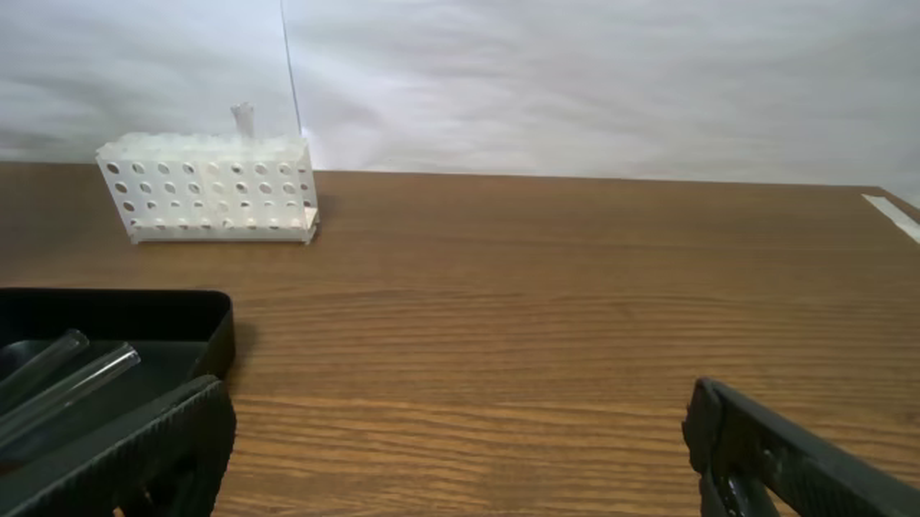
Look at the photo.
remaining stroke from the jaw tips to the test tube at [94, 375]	5.1 inches
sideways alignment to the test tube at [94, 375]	Left: 9.8 inches
